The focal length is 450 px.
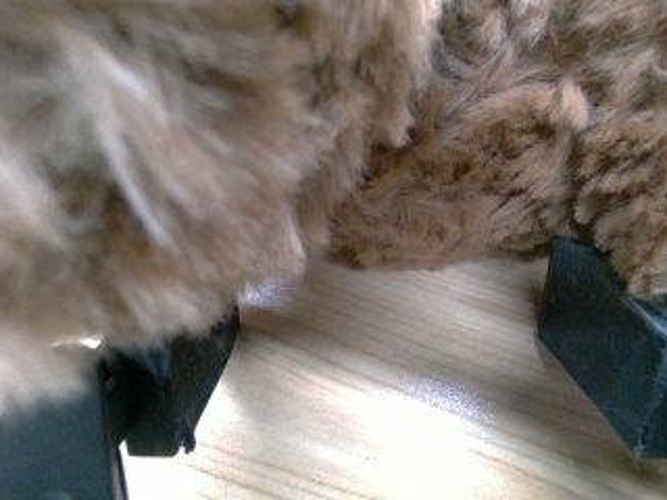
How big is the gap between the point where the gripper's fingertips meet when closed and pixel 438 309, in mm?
15

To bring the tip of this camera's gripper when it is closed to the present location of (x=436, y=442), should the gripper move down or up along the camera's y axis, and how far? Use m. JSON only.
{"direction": "down", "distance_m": 0.034}

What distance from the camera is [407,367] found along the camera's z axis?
0.101 meters

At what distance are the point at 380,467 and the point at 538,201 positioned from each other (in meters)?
0.062

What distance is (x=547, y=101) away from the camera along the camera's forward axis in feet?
0.195

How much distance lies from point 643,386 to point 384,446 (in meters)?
0.052

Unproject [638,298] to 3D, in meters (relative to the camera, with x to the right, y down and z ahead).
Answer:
(0.043, 0.007, 0.061)

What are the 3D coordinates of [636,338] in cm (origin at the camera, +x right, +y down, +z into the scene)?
(4.2, 1.2, 6.1)

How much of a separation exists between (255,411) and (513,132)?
0.247 ft

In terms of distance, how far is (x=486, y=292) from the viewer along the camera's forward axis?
10.6 centimetres

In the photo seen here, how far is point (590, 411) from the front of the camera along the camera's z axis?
9.4cm

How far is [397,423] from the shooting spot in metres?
0.096

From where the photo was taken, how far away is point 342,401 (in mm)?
98

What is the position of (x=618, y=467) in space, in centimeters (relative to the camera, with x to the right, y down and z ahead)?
(5.9, 4.5, 9.0)

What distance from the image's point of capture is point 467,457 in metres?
0.093

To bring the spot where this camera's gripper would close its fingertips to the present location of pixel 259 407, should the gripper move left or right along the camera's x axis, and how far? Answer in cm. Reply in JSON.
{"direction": "left", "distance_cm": 3.0}

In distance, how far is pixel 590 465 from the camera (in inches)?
3.57

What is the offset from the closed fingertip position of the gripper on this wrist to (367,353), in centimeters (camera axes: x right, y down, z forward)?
(-0.6, 1.7, -0.9)

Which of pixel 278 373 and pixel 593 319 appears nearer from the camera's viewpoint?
pixel 593 319

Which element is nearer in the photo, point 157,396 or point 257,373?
point 157,396

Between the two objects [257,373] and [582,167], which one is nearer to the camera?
[582,167]

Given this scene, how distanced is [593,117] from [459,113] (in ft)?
0.061

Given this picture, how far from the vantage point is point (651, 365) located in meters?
0.059

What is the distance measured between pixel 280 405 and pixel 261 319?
2.0 centimetres
